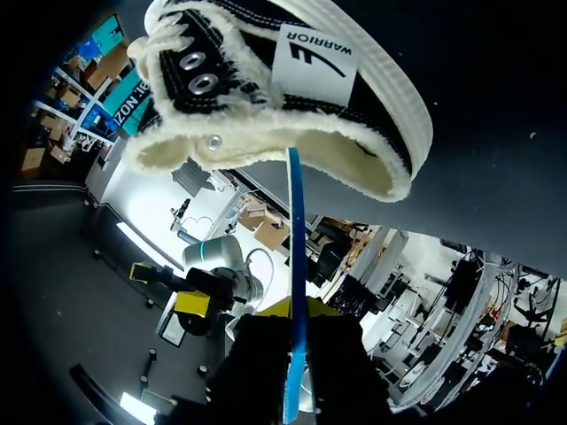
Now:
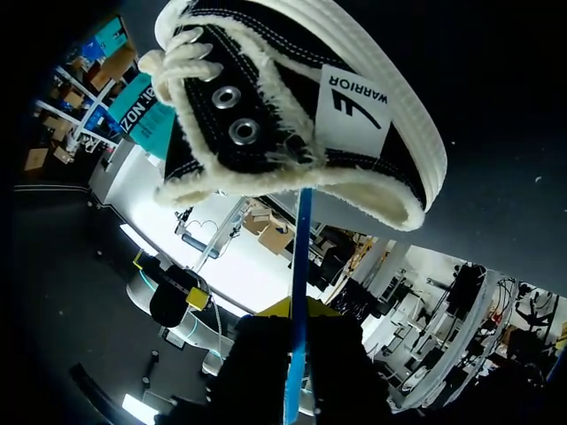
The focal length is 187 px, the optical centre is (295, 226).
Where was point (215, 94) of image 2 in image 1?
[183, 59]
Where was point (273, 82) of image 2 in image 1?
[234, 43]
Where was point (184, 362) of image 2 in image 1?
[182, 360]
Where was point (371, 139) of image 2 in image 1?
[335, 86]
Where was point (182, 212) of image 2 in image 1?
[178, 209]
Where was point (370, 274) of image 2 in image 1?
[368, 270]
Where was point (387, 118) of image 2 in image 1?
[352, 67]
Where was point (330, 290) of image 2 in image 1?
[327, 286]
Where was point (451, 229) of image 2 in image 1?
[445, 207]
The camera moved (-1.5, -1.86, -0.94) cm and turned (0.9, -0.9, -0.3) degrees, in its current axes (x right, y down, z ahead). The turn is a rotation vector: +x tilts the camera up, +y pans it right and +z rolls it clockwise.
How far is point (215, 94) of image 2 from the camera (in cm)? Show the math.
In image 1: (183, 59)
Lens distortion: too large to triangulate
Estimated depth ≈ 5.4 cm
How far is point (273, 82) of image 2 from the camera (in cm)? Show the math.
In image 1: (234, 43)
Lens distortion: too large to triangulate
Estimated depth ≈ 5.5 cm
